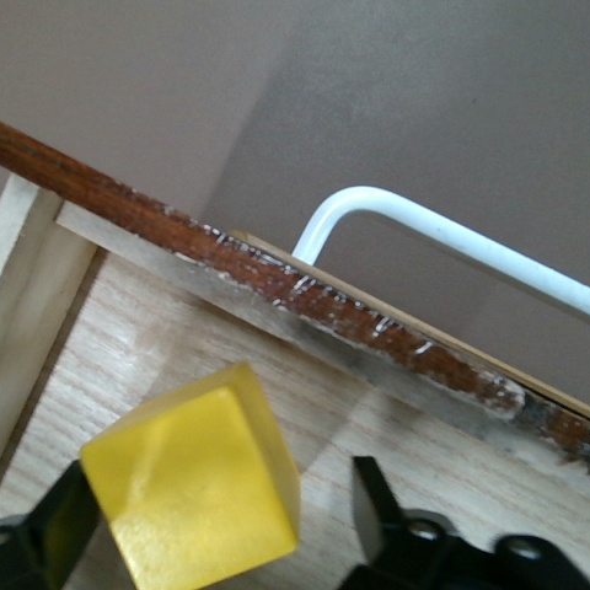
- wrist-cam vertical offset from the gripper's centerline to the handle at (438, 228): 8.2 cm up
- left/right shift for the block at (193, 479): 0.6 cm left
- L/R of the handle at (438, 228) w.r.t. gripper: right
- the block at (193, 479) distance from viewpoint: 12.6 cm
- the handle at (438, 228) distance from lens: 13.8 cm
